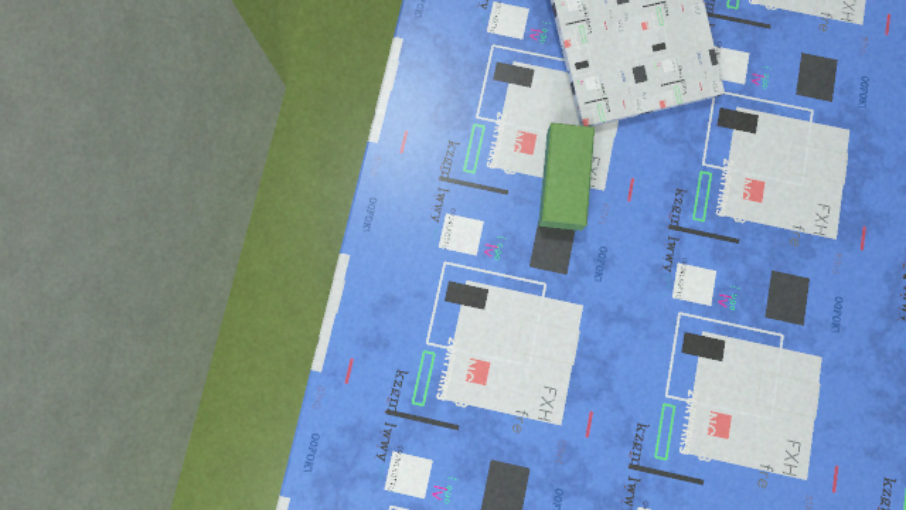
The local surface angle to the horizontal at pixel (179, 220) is 90°.
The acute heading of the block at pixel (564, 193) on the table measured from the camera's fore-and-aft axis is 6°.
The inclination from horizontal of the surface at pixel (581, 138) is 0°.
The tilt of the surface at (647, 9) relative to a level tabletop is 10°.
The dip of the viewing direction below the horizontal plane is 81°.
